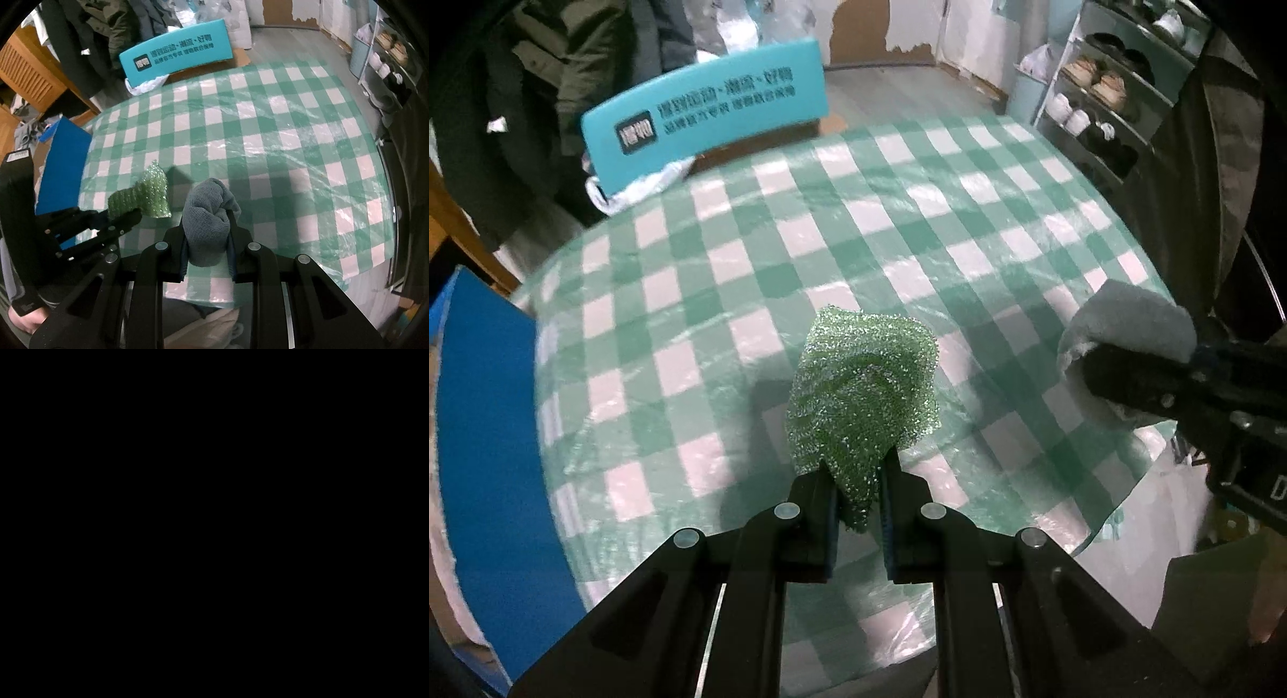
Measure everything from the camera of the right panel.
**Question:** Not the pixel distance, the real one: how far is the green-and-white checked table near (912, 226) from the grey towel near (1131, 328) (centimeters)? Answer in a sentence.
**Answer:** The straight-line distance between the green-and-white checked table near (912, 226) and the grey towel near (1131, 328) is 20.5 cm.

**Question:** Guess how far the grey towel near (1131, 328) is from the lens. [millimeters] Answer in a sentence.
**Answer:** The distance between the lens and the grey towel near (1131, 328) is 80 mm.

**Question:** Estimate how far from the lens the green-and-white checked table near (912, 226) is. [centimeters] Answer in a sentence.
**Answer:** From the lens, the green-and-white checked table near (912, 226) is about 25.3 cm away.

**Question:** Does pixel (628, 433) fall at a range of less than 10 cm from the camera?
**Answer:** No

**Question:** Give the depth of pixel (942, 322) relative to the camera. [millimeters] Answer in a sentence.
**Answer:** From the viewpoint of this photo, pixel (942, 322) is 226 mm away.

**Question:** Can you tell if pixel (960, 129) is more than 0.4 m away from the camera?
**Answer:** No

